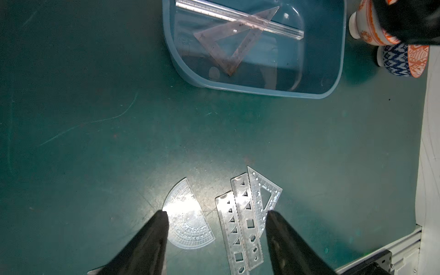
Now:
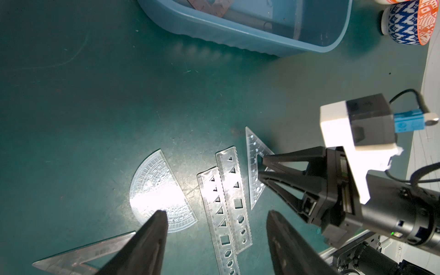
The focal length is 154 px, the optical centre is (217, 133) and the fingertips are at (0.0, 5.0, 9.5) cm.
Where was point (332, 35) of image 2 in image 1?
[329, 81]
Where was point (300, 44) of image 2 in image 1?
[301, 95]
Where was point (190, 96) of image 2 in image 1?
[211, 133]
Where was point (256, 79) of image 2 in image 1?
[265, 115]
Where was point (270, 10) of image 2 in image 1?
[275, 59]
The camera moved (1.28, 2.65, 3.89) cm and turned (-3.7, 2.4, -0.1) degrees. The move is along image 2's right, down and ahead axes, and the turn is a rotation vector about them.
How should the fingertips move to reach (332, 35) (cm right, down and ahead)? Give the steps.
In image 1: (329, 81)
Lens distortion: small
Corrected for the turn = (329, 81) rotated by (3.7, -2.4, 0.1) degrees = (322, 72)
Disparity in y = 72 - 35 = 37 px
Pixels from centre = 72 - 133 = -61 px
Depth = (focal length × move down - pixels from centre × move ahead) / disparity = (154 × 2.65 - (-61) × 3.89) / 37 = (408.1 - (-237.29)) / 37 = 645.39 / 37 = 17.4 cm
Right of the camera ≈ 13.0 cm
Down from the camera ≈ -10.4 cm
From the fingertips = (right, down, depth) - fingertips = (13.0, -10.4, 17.4) - (0.0, 5.0, 9.5) = (13.0, -15.4, 7.9) cm
Would the fingertips close on that exact spot? no
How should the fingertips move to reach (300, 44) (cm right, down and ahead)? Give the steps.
In image 1: (301, 95)
Lens distortion: small
Corrected for the turn = (301, 95) rotated by (3.7, -2.4, 0.1) degrees = (294, 85)
Disparity in y = 85 - 44 = 41 px
Pixels from centre = 85 - 133 = -48 px
Depth = (focal length × move down - pixels from centre × move ahead) / disparity = (154 × 2.65 - (-48) × 3.89) / 41 = (408.1 - (-186.72)) / 41 = 594.82 / 41 = 14.5 cm
Right of the camera ≈ 7.8 cm
Down from the camera ≈ -7.8 cm
From the fingertips = (right, down, depth) - fingertips = (7.8, -7.8, 14.5) - (0.0, 5.0, 9.5) = (7.8, -12.8, 5.0) cm
Would the fingertips close on that exact spot? no
